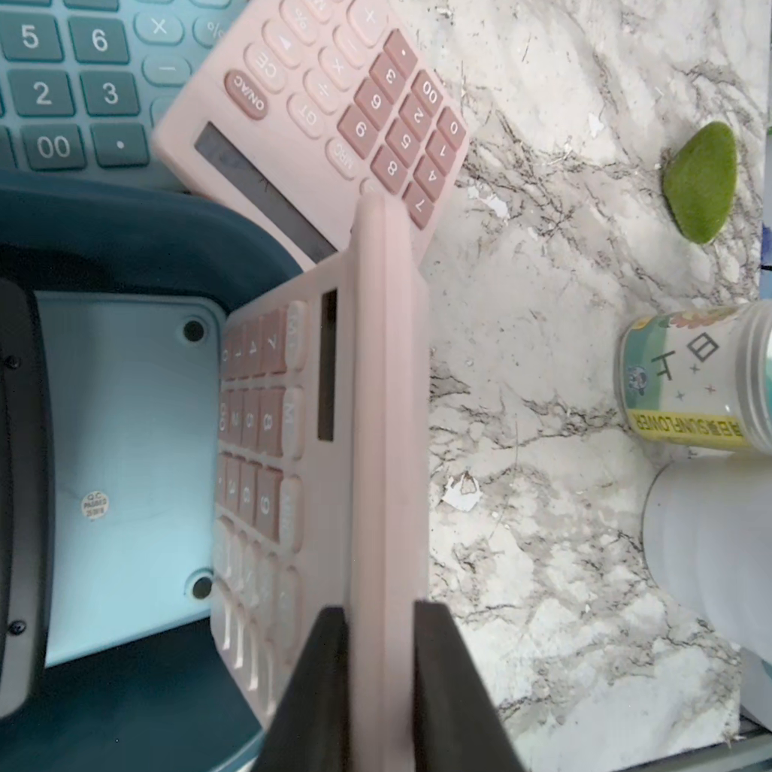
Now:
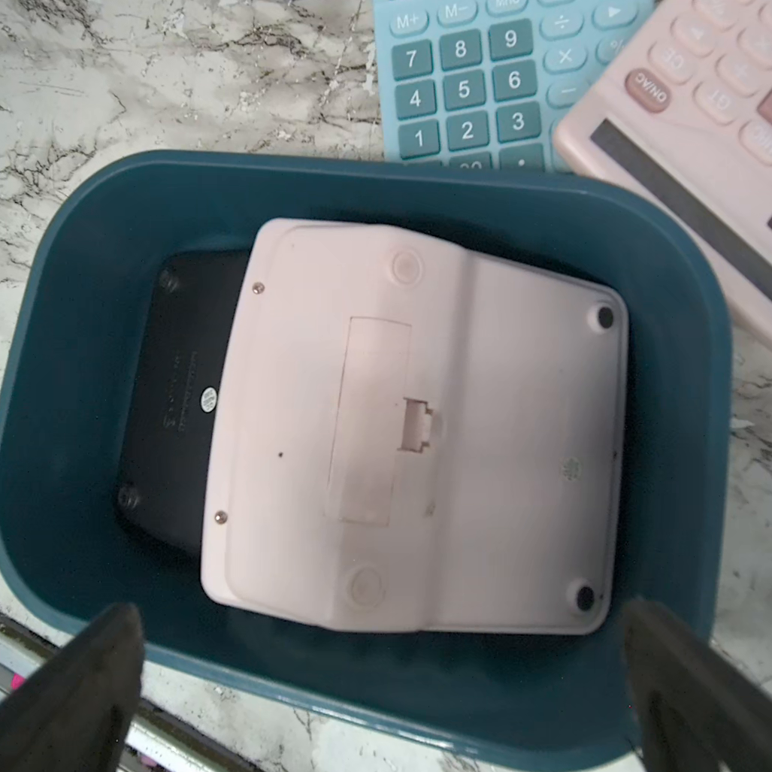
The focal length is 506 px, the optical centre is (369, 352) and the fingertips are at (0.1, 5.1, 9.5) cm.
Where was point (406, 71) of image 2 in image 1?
out of view
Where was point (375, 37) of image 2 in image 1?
out of view
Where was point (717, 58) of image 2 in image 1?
[304, 72]
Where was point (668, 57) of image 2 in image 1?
[263, 63]
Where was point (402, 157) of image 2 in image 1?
out of view
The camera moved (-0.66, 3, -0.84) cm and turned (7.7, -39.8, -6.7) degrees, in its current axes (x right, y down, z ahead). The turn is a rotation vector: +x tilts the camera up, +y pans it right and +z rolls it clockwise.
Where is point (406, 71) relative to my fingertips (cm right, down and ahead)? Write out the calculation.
In image 1: out of view, so can't triangulate
Depth by eye: about 22.8 cm
Right of the camera: about 1.7 cm
Down from the camera: about -11.8 cm
Offset = (right, down, depth) - fingertips = (1.7, -11.8, 22.8) - (0.1, 5.1, 9.5) = (1.6, -16.9, 13.3) cm
If I closed now, would that point be between the fingertips? no
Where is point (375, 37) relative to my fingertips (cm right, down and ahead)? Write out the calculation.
In image 1: out of view, so can't triangulate
Depth by eye: about 23.3 cm
Right of the camera: about 0.3 cm
Down from the camera: about -13.5 cm
Offset = (right, down, depth) - fingertips = (0.3, -13.5, 23.3) - (0.1, 5.1, 9.5) = (0.2, -18.6, 13.8) cm
If I closed now, would that point be between the fingertips? no
